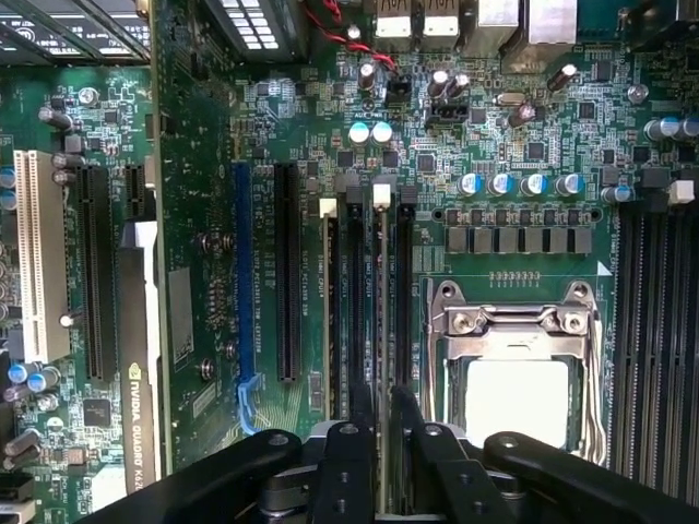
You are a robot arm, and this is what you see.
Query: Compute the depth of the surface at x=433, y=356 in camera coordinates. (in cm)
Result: It's about 18.2 centimeters away.
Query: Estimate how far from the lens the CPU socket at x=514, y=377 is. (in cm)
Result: Approximately 17.9 centimeters.
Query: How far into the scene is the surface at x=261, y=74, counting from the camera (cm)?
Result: Depth: 17.8 centimeters.
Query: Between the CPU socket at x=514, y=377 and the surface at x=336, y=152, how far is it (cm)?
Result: Straight line: 12.0 centimeters.
